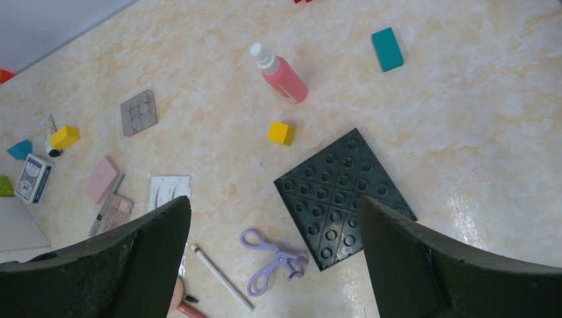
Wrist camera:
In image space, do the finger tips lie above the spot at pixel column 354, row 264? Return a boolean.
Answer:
true
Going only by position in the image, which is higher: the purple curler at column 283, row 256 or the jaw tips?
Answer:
the jaw tips
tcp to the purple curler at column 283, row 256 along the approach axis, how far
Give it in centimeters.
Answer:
5.9cm
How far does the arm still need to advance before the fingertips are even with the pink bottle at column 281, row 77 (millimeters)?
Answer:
204mm
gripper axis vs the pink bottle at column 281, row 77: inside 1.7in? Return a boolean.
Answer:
false
